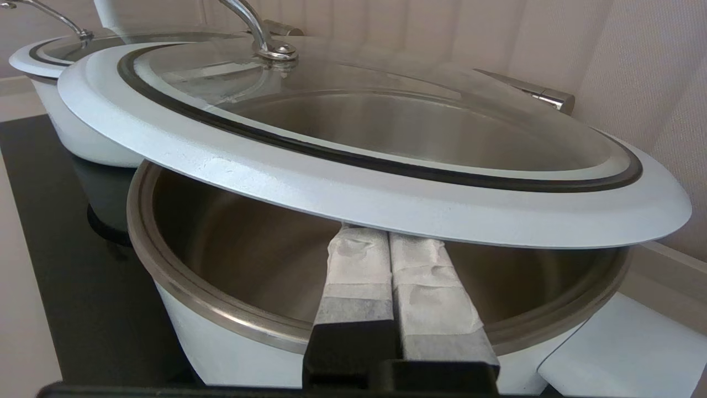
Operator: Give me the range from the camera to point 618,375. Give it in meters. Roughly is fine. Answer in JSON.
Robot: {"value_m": 0.16}
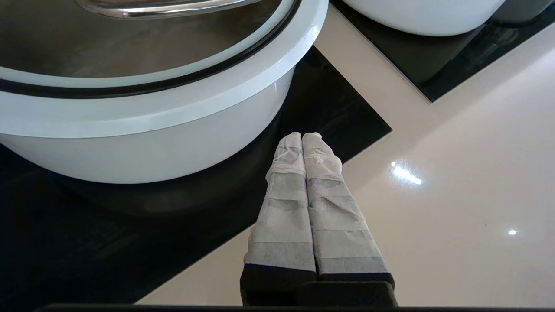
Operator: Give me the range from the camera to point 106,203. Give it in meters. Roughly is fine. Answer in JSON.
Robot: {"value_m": 0.26}
